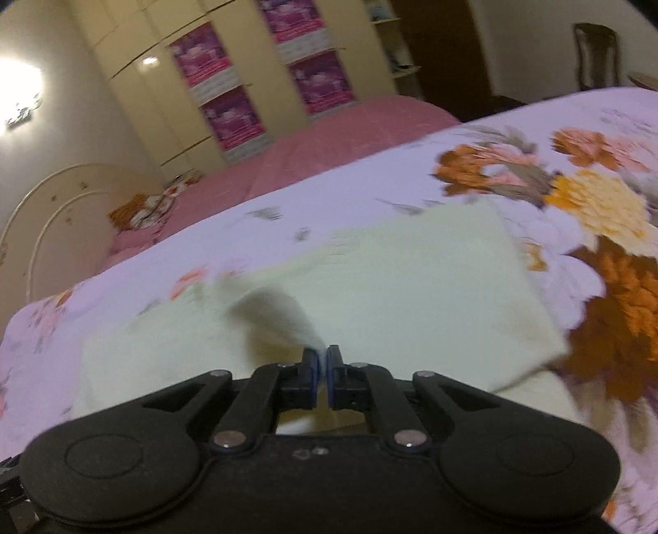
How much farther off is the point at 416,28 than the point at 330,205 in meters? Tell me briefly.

1.60m, approximately.

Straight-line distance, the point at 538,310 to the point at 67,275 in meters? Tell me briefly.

Best guess: 1.71m.

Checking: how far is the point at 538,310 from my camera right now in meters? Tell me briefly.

I'd say 0.14m.

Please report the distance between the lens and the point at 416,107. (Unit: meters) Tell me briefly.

Around 1.31m.

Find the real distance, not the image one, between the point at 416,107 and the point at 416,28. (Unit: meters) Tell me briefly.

It comes to 1.55m.

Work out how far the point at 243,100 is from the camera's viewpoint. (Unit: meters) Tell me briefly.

It's 1.97m away.

